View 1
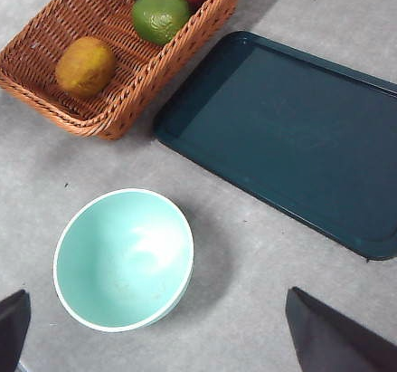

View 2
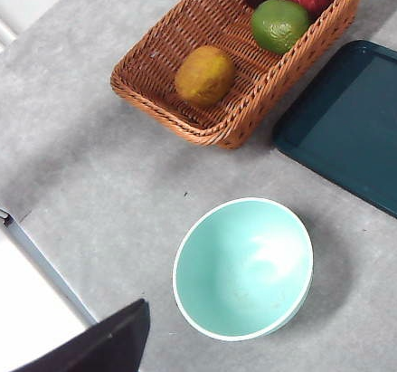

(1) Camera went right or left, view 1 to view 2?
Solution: Left.
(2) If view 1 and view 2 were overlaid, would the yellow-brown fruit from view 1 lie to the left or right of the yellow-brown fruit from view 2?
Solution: Left.
